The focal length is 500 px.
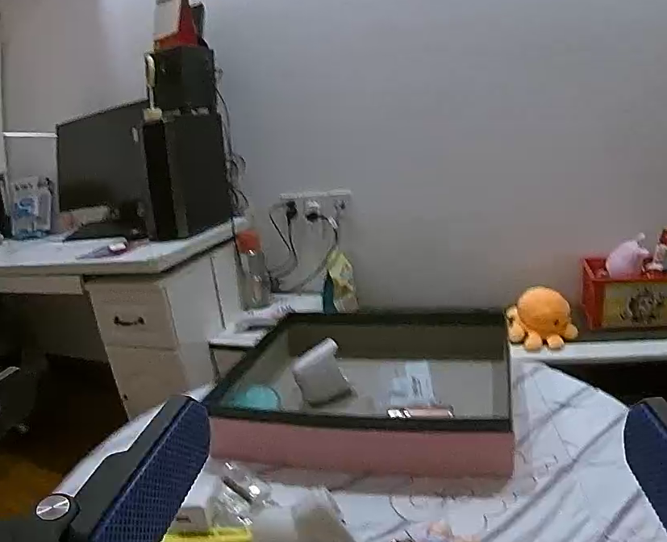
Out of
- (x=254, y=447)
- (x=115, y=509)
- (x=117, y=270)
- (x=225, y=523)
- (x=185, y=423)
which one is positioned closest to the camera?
(x=115, y=509)

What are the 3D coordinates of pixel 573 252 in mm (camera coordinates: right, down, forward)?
(725, -54, 1389)

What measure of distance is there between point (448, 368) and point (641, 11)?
1.308 m

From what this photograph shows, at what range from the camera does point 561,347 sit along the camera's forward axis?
1.160 metres

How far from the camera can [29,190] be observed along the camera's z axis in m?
2.028

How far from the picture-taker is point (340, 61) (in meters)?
1.460

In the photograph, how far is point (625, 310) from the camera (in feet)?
3.867

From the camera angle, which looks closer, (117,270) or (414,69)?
(117,270)

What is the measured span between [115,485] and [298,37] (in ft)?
5.283

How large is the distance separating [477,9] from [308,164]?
72.2 cm

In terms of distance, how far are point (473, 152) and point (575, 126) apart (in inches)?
12.65

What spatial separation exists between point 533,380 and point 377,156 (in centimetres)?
112.3

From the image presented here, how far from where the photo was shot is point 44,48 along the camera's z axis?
72.75 inches

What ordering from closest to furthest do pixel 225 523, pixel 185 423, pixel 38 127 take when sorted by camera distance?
pixel 185 423, pixel 225 523, pixel 38 127

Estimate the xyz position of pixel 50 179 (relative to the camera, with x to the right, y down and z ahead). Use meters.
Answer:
(-1.326, -0.405, 2.008)

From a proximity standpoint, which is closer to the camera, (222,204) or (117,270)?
(117,270)

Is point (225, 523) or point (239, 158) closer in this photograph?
point (225, 523)

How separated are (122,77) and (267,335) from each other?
5.313ft

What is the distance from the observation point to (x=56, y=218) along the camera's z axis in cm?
199.4

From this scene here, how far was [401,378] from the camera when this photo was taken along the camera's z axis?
1.548ft

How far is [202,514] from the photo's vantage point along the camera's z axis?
0.324 meters

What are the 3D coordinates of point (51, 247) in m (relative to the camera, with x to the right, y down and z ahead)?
(-1.074, -0.082, 1.661)

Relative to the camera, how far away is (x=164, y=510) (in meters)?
0.087
